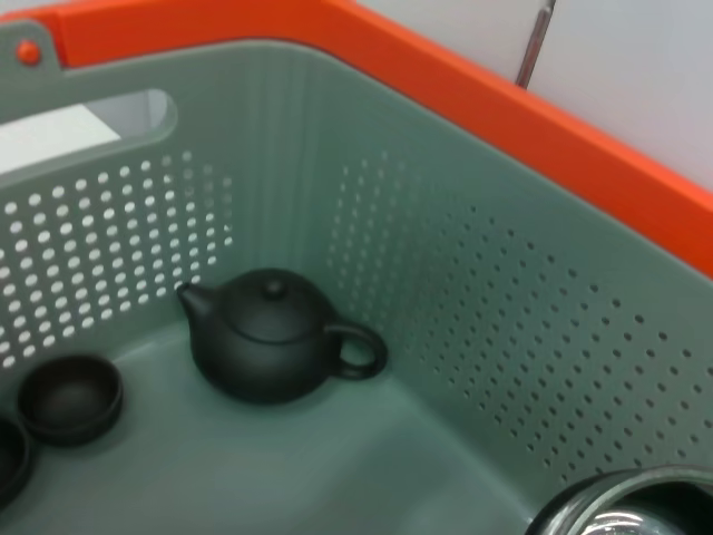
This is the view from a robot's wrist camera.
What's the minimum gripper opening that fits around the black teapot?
Approximately 8.5 cm
